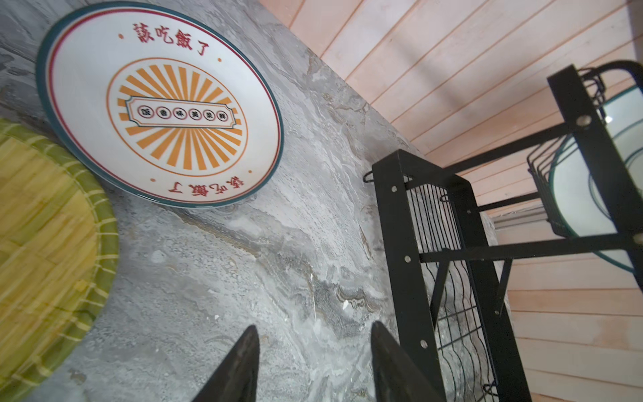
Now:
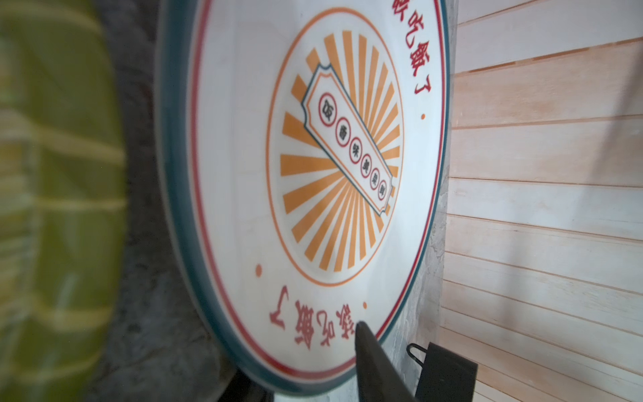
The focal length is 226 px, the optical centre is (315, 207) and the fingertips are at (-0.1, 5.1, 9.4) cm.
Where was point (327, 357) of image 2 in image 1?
[222, 196]
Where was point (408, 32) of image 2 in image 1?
[164, 38]
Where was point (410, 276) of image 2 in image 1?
[278, 143]
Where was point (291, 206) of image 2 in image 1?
[158, 155]
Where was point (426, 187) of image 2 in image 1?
[259, 91]
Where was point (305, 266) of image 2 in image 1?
[187, 172]
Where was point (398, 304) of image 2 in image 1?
[275, 159]
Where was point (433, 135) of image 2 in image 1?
[236, 61]
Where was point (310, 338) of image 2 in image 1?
[206, 193]
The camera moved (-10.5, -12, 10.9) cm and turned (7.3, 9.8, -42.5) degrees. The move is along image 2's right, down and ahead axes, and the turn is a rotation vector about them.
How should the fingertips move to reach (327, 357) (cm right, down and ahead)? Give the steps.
Match in image 1: (222, 196)
Lens distortion: small
With the camera's turn undone = (222, 196) rotated by (-7.3, -9.8, 42.5) degrees = (203, 144)
Shift in y = 144 - 357 = -213 px
Pixels from centre = 144 - 207 = -63 px
Depth = (focal length * move down - pixels from centre * move ahead) / shift = (226 * (-12) - (-63) * 10.9) / (-213) = (-2712 - (-686.7)) / (-213) = -2025.3 / (-213) = 9.5 cm
Right of the camera ≈ 0.5 cm
Down from the camera ≈ 5.9 cm
Offset = (right, down, depth) - fingertips = (0.5, 5.9, 9.5) - (-0.1, 5.1, 9.4) = (0.6, 0.8, 0.1) cm
Between the fingers? yes
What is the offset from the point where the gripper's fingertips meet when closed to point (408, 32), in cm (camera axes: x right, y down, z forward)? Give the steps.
Match in image 1: (164, 38)
Lens distortion: small, but non-square pixels can throw off triangulation
Depth ≈ 12.5 cm
Right of the camera ≈ 5.2 cm
Down from the camera ≈ -9.1 cm
Offset = (right, down, depth) - fingertips = (5.2, -9.1, 12.5) - (-0.1, 5.1, 9.4) = (5.3, -14.2, 3.1) cm
Between the fingers? no
